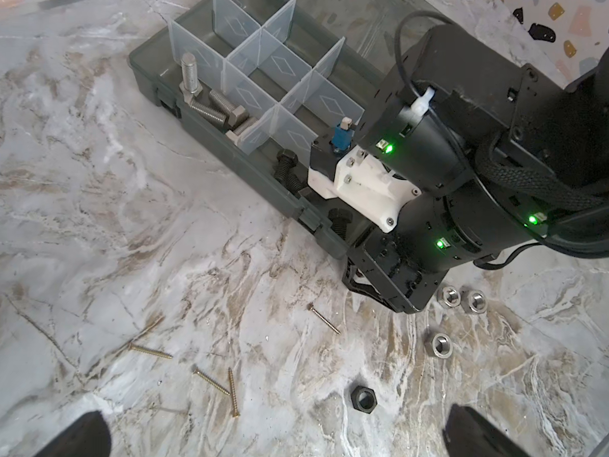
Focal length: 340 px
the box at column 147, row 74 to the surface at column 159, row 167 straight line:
88 millimetres
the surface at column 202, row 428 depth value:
294 millimetres
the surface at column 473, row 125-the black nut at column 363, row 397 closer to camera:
the surface at column 473, row 125
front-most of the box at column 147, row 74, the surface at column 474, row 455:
the surface at column 474, row 455
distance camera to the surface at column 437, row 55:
166 millimetres
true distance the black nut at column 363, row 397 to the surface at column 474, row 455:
272 millimetres
